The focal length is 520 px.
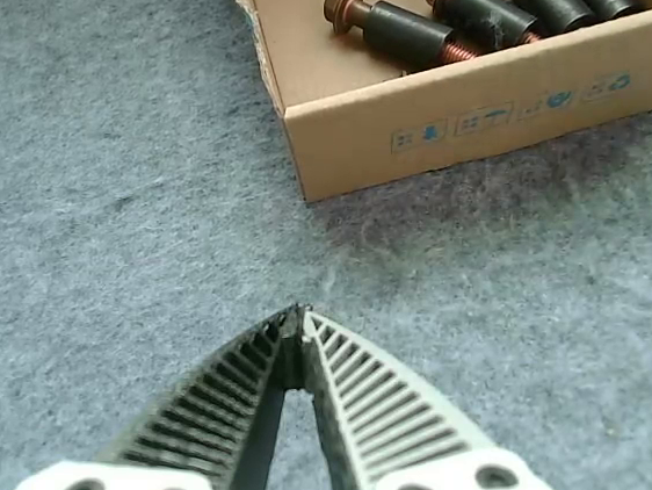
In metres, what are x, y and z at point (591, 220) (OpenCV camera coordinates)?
(0.092, -0.009, 0.180)

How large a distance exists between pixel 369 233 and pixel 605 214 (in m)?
0.082

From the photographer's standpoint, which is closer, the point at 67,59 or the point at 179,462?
the point at 179,462

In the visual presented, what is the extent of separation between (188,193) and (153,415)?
0.418 feet

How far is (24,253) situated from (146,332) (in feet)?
0.205

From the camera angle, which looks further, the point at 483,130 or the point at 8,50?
the point at 8,50

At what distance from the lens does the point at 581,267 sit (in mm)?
174

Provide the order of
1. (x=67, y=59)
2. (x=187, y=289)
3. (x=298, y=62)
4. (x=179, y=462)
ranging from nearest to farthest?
(x=179, y=462)
(x=187, y=289)
(x=298, y=62)
(x=67, y=59)

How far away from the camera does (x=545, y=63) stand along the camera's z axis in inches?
6.09

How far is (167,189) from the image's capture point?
8.15 inches

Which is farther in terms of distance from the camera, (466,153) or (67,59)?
(67,59)

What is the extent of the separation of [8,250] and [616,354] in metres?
0.218

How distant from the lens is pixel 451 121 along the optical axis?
0.555ft

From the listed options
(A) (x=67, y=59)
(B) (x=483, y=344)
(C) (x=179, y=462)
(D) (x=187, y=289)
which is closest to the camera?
(C) (x=179, y=462)

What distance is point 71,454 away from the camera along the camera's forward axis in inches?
6.63

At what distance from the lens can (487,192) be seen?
190mm

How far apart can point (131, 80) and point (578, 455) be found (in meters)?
0.224

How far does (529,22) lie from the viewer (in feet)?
0.652

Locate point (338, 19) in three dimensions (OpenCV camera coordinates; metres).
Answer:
(0.005, -0.095, 0.219)

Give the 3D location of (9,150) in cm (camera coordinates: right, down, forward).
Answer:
(-13.5, -4.0, 22.5)

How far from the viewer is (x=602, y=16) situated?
0.203m

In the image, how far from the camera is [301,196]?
7.81 inches

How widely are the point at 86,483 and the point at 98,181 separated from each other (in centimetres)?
16.2
